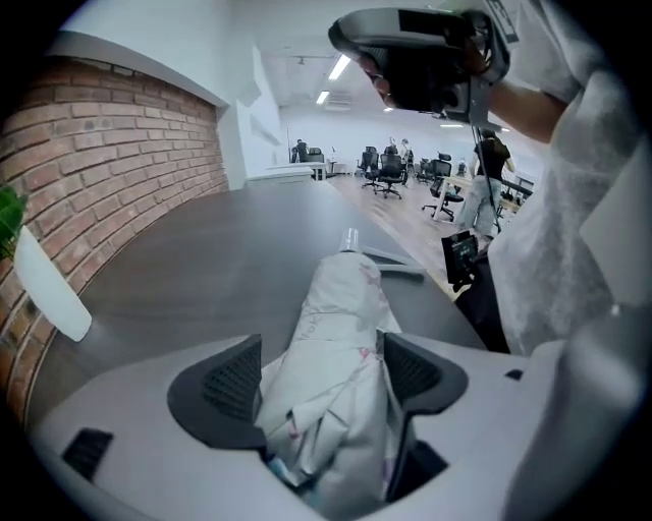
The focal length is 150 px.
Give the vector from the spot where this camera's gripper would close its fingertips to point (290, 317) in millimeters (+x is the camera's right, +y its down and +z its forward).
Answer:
(-44, 6, 40)

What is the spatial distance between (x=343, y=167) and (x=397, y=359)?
575.9 centimetres

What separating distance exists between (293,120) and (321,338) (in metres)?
5.91

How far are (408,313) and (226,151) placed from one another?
5.431 feet

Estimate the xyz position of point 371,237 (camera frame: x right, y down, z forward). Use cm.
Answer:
(8.8, -4.4, 28.8)

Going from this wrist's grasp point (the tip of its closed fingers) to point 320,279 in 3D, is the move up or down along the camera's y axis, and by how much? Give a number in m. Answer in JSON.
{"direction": "up", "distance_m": 0.038}

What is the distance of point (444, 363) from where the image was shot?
0.04 meters

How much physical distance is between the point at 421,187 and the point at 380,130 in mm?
2366

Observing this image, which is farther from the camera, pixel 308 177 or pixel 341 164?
pixel 341 164

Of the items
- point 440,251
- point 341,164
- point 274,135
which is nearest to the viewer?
point 440,251

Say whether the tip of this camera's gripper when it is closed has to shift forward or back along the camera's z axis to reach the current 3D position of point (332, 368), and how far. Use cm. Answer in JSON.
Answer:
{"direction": "back", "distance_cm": 3.9}

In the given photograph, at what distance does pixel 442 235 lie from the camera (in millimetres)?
1894

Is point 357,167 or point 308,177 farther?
point 357,167

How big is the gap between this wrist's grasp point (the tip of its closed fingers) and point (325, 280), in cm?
3.9

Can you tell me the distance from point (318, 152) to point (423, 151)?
4.00m

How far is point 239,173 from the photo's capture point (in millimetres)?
1183

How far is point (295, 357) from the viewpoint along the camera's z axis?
3.36 inches

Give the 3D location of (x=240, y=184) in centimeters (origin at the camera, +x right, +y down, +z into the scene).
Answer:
(-79.0, -70.5, 124.2)

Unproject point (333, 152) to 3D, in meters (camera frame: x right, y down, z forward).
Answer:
(0.261, -3.571, 4.448)

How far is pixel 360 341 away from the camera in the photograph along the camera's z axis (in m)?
0.08

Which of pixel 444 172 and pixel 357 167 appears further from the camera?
pixel 357 167

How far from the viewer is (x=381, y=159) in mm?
3043

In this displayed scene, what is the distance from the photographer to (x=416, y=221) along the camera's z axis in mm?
2229

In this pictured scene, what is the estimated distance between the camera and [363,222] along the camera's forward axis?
1.137 feet

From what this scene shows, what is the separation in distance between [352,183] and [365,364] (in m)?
4.75

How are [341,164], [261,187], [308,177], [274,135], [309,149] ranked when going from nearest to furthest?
1. [261,187]
2. [308,177]
3. [274,135]
4. [309,149]
5. [341,164]

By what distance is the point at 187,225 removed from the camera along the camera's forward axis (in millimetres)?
366
